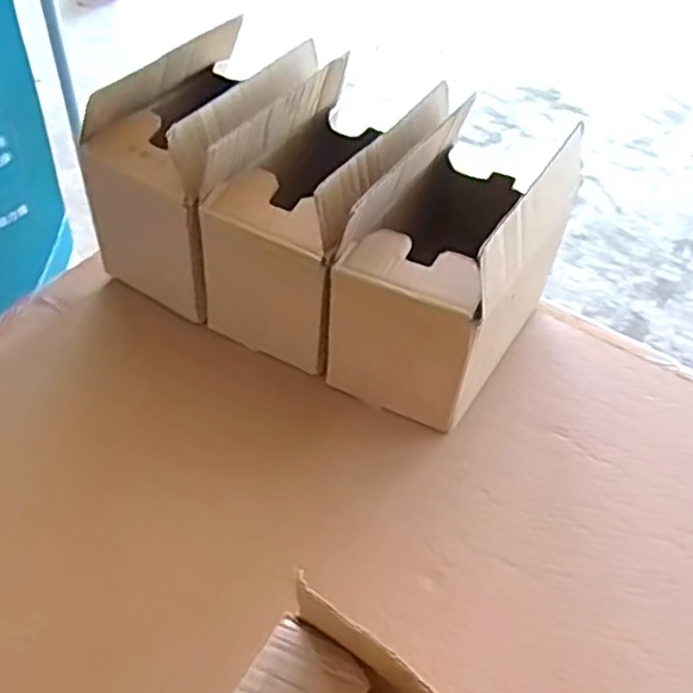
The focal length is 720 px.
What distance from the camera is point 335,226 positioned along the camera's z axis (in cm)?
60.3

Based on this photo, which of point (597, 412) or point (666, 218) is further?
point (666, 218)

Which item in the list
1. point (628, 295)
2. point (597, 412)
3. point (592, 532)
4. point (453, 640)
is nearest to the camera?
point (453, 640)

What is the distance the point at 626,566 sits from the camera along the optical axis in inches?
23.77

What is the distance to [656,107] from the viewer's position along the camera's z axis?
2.604 metres

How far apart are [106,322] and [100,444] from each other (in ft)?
0.446

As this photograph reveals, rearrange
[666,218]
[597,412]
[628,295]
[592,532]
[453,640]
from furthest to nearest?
[666,218], [628,295], [597,412], [592,532], [453,640]

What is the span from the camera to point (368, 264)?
0.611 meters

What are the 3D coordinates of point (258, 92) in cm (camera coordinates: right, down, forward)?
(-8.0, -23.2, 66.0)

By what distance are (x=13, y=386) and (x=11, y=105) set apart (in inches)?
16.61

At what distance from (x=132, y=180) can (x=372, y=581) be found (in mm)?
424

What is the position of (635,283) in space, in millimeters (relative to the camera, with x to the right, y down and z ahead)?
(792, -171, 1987)

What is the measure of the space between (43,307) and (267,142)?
28.6 cm

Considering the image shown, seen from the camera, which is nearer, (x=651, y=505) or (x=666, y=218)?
(x=651, y=505)

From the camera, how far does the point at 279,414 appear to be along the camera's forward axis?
0.703 m

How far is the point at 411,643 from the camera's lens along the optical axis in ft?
1.808

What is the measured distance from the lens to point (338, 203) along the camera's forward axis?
1.969ft

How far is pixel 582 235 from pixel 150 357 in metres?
1.722

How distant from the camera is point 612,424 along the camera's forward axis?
69.5 centimetres

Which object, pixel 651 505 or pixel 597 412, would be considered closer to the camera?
pixel 651 505

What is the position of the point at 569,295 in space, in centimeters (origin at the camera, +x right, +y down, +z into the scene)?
(62.1, -14.1, 201.7)

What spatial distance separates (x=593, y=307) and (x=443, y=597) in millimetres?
1535

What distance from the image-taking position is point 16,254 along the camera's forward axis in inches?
40.30
